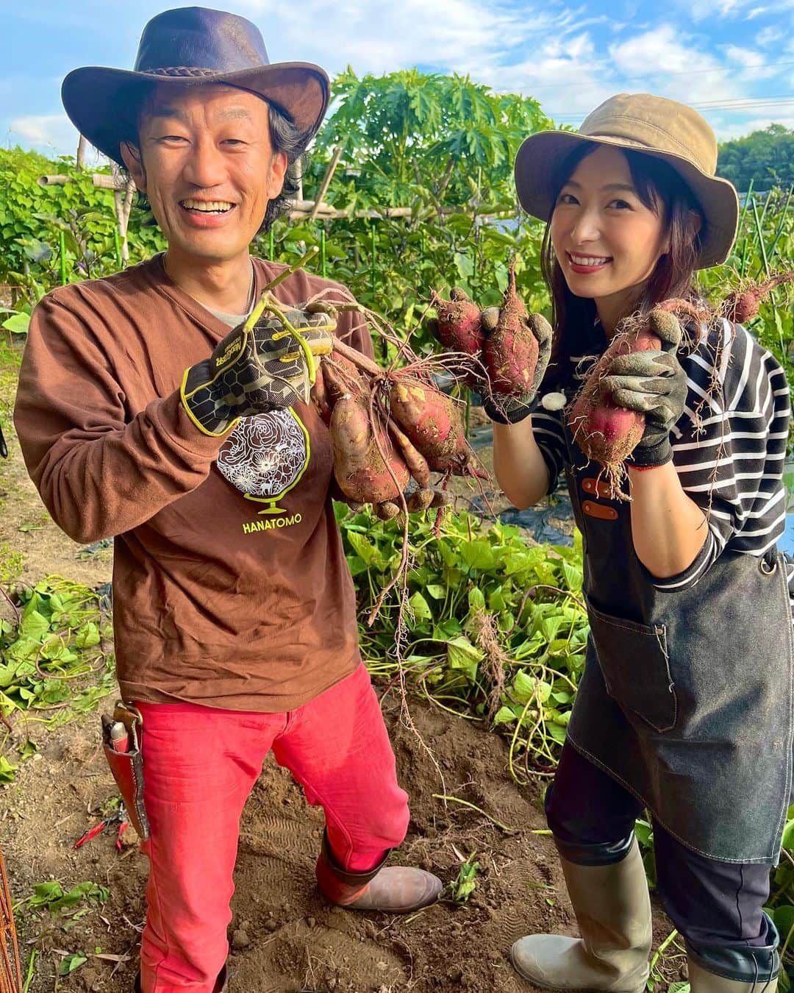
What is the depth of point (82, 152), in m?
5.764
